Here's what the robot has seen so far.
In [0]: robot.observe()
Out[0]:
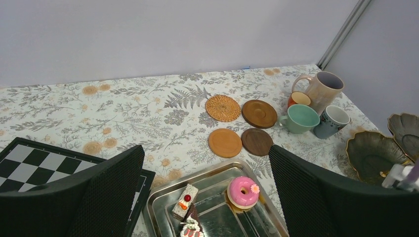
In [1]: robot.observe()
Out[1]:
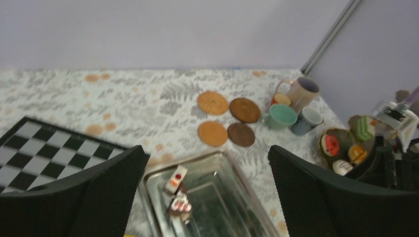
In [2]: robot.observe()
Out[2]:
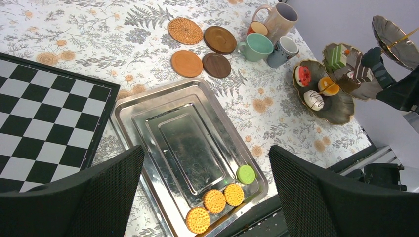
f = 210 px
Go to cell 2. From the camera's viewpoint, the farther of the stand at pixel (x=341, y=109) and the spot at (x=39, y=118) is the stand at pixel (x=341, y=109).
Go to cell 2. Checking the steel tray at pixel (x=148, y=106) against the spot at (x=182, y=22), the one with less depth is the steel tray at pixel (x=148, y=106).
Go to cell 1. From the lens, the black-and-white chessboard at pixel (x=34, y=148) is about 18.3 in away.
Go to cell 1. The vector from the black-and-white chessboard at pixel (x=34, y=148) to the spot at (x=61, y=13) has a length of 13.3 in.
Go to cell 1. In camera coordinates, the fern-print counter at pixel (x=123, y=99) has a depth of 25.1 in.
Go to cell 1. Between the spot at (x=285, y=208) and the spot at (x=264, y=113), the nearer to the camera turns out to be the spot at (x=285, y=208).
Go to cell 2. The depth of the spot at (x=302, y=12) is 35.4 in.
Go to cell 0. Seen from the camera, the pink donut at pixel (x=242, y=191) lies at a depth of 18.6 in.
